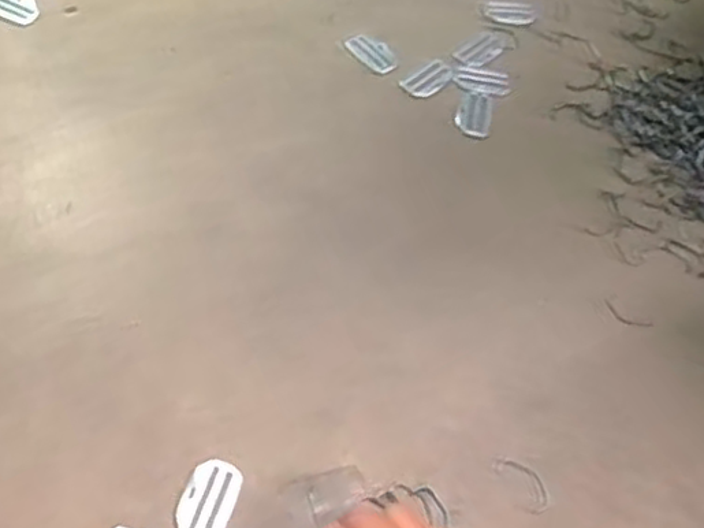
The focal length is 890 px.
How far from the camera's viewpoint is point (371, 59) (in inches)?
27.62

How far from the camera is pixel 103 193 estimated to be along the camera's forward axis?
0.597m

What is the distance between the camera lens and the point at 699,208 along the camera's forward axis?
66.2 centimetres

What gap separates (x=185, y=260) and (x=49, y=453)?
0.504ft

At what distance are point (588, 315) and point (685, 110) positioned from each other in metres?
0.212

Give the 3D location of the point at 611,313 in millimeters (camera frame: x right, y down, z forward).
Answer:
(165, 30, 603)

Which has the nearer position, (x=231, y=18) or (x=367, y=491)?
(x=367, y=491)

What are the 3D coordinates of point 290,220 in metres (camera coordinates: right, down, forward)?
(-0.044, -0.031, 0.611)

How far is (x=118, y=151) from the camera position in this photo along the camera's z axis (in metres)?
0.619

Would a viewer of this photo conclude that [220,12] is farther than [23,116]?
Yes

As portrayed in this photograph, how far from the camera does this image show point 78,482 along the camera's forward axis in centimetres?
48.6

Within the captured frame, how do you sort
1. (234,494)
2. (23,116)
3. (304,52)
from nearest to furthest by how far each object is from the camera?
1. (234,494)
2. (23,116)
3. (304,52)

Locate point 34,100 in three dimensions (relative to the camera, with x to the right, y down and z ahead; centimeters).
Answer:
(-23.8, -12.2, 63.2)

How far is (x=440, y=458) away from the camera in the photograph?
52.5 cm

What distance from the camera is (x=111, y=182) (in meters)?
0.604

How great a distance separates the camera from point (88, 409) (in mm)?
507

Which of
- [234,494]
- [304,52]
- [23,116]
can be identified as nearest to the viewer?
[234,494]

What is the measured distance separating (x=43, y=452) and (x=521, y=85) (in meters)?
0.449

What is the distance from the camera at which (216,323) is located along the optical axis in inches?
21.96

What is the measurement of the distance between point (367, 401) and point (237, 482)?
9.1 centimetres

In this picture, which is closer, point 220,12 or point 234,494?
point 234,494

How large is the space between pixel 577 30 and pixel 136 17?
0.366 meters

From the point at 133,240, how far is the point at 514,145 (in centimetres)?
29.3
